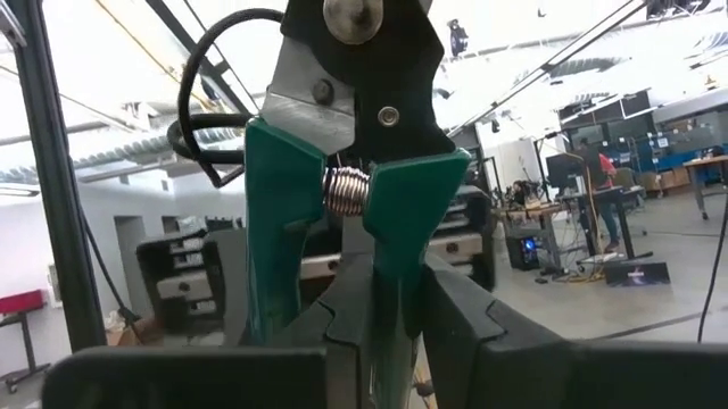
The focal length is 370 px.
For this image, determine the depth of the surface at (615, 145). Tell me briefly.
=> Around 5.67 meters.
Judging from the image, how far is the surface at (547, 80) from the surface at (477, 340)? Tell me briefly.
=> About 6.27 meters, straight-line.
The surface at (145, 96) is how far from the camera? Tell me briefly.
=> About 4.40 meters.
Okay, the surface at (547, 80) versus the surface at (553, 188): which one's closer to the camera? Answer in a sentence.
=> Pretty sure it's the surface at (553, 188).
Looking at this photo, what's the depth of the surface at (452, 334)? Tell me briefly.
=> Estimated at 0.08 meters.
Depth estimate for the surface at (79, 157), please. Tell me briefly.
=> Roughly 4.80 meters from the viewpoint.
